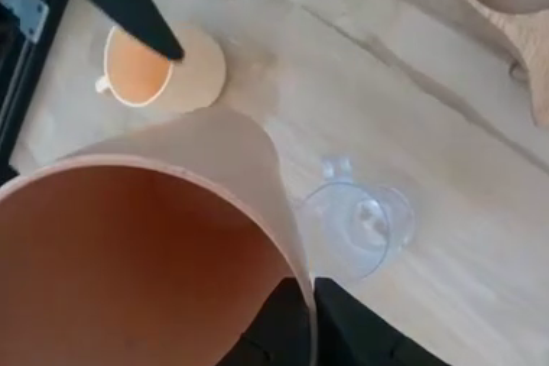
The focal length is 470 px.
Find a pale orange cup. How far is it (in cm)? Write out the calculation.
Location: (174, 91)
Endpoints: (103, 68), (224, 68)
Size in the image = 224 - 103 = 121 px
Real size ~ 11.3 cm
Distance from the camera = focal length * real size / size in the image = 470 * 11.3 / 121 = 43.9 cm
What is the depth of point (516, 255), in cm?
35.0
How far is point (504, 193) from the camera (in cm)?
35.0
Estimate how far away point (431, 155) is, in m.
0.375
